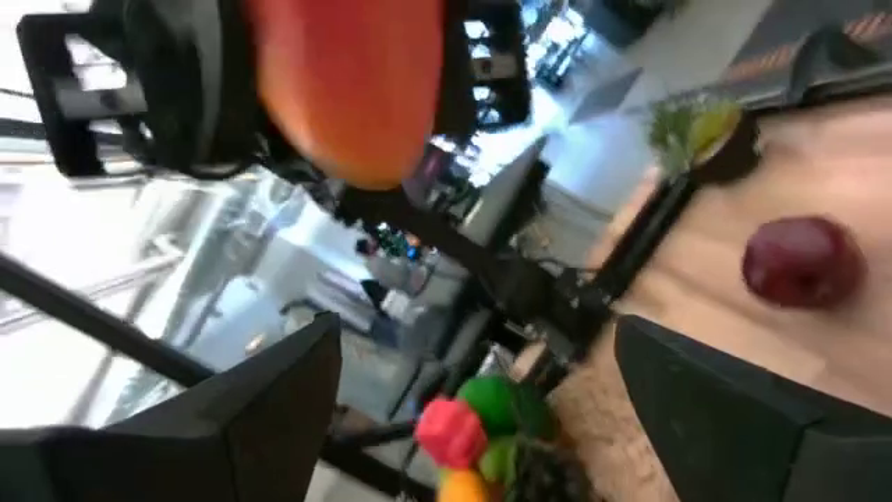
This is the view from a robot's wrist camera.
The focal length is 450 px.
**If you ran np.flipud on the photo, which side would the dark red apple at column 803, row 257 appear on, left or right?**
right

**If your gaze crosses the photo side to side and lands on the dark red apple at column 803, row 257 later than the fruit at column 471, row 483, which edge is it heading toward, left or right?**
right

